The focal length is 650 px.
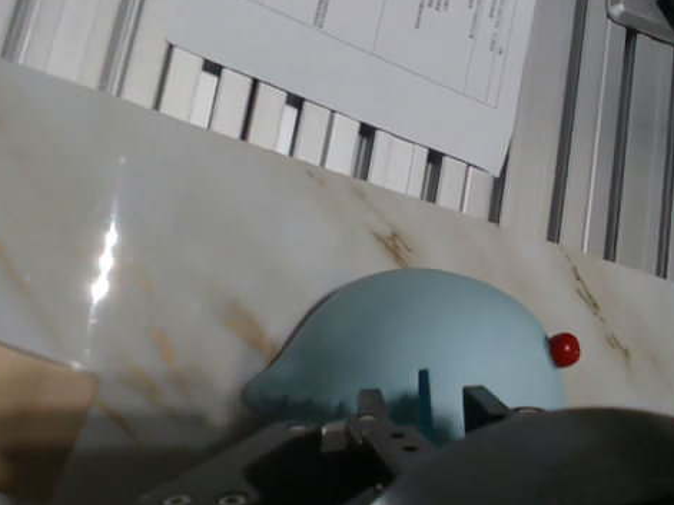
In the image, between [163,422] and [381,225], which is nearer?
[163,422]

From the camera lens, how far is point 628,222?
437 millimetres

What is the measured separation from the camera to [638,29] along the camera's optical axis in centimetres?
46.0

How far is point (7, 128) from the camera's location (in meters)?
0.295

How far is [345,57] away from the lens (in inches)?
14.55

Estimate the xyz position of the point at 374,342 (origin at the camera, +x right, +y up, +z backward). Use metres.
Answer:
(0.015, -0.037, -0.266)

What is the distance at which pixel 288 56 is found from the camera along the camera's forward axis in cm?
35.6

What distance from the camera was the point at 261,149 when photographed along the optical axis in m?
0.343

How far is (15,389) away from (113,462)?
7.4 centimetres

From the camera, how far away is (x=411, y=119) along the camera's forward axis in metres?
0.382

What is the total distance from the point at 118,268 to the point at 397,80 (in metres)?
0.192

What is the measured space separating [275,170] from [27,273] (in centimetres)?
13.2

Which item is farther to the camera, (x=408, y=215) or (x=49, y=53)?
(x=408, y=215)

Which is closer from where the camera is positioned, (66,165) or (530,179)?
(66,165)

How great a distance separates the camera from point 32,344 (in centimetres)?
29.0

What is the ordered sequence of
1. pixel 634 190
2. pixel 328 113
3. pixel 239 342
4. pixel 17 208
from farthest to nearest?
pixel 634 190 → pixel 328 113 → pixel 239 342 → pixel 17 208

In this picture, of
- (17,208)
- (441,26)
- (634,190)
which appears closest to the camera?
(17,208)

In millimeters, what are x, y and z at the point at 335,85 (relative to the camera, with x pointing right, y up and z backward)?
(-1, 94, -365)

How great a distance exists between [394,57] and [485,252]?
0.417 ft

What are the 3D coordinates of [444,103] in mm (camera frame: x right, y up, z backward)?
(64, 89, -392)

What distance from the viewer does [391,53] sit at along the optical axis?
38.2cm

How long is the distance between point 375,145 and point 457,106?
0.203 feet

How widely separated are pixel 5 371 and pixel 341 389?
0.131 metres
